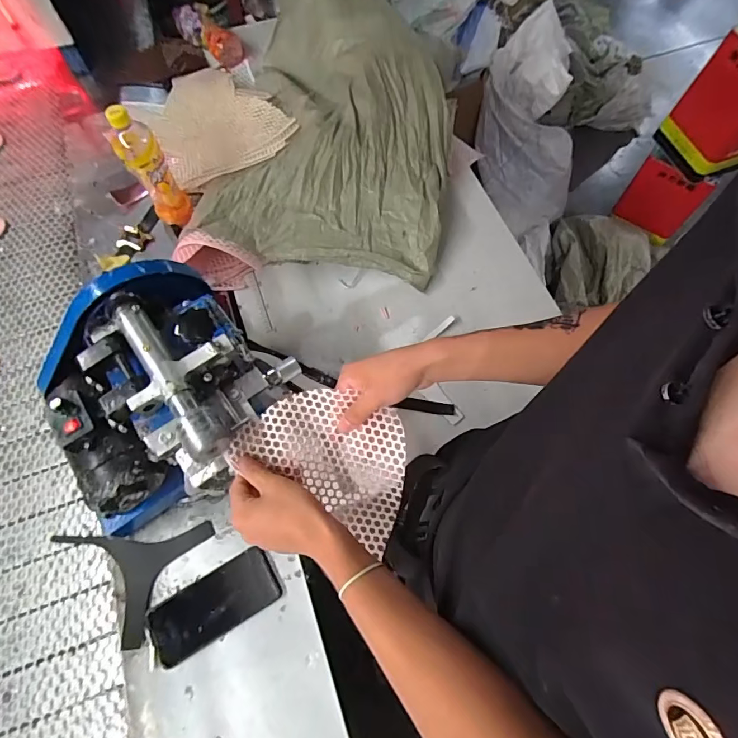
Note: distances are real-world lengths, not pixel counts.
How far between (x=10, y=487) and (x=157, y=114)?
77.6cm

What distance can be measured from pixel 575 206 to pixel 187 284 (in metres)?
1.92

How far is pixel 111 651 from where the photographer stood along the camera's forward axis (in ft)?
1.93

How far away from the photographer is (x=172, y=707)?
0.54 m

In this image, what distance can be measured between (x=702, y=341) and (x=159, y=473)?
551 mm

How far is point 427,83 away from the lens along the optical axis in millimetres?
842

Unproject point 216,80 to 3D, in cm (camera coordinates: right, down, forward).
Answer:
(-33.0, -62.4, 95.2)

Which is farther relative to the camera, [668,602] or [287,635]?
[287,635]

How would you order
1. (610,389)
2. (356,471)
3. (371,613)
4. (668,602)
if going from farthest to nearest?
(356,471) → (371,613) → (610,389) → (668,602)

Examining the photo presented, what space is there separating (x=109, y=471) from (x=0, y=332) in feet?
1.58

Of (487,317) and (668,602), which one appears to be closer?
(668,602)

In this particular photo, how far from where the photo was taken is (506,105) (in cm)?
146.3

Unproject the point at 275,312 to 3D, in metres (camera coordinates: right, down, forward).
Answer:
(-0.164, -0.099, 0.771)

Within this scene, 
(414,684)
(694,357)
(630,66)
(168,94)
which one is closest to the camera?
(694,357)

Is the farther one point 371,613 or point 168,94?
point 168,94

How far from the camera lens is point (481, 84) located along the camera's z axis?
1.47 metres

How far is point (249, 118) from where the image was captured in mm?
872

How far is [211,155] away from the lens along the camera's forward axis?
33.77 inches

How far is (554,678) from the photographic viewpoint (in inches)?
9.35

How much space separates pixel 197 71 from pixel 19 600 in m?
1.06

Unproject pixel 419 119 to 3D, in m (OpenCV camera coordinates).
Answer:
(0.096, -0.474, 0.838)

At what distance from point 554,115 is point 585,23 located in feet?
1.57

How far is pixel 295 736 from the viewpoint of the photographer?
536 mm
